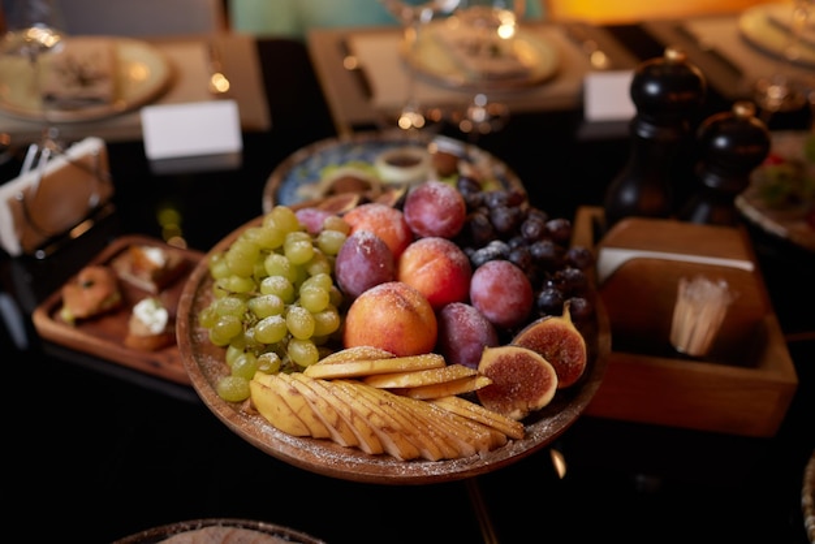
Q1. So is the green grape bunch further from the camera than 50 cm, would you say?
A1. yes

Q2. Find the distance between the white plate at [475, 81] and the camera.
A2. Its depth is about 161 cm.

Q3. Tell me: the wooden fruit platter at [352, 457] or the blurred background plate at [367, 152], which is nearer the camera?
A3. That would be the wooden fruit platter.

